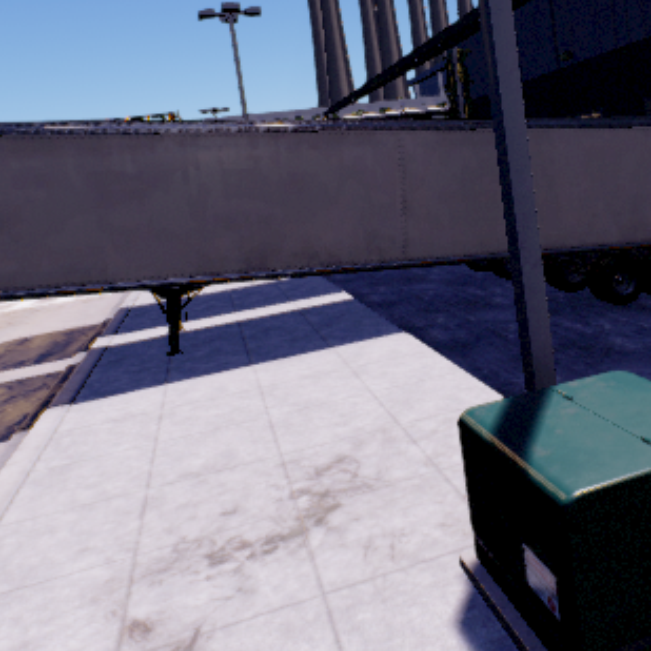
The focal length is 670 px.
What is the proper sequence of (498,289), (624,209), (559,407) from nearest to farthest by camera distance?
(559,407)
(624,209)
(498,289)

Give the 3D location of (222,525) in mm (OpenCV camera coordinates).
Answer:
(-771, 1558, 6022)

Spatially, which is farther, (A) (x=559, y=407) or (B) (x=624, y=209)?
(B) (x=624, y=209)

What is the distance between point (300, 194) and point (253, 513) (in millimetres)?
7269

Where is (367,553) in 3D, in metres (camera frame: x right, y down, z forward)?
(0.35, 1.57, 5.15)

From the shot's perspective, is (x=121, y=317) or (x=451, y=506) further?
(x=121, y=317)

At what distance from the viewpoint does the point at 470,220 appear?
12870 millimetres

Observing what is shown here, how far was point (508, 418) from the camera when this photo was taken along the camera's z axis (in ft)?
13.6

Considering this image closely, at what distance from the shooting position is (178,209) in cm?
1194

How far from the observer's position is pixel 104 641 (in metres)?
4.86

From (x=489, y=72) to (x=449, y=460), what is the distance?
11.5ft

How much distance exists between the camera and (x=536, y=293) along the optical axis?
4691 mm

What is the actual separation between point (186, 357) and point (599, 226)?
8513 millimetres

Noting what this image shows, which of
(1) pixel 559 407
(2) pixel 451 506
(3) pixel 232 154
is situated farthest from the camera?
(3) pixel 232 154

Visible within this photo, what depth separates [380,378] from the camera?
9.10 metres

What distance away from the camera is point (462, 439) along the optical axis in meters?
4.42

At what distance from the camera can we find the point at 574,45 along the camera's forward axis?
1856 cm

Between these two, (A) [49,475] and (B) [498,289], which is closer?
(A) [49,475]

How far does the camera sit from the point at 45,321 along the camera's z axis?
68.5 ft

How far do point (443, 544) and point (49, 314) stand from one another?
63.4 feet

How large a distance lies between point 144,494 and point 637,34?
1587 centimetres

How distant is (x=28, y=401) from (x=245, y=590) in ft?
27.4

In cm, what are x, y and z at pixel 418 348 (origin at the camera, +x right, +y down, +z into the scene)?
(144, 29, 1017)
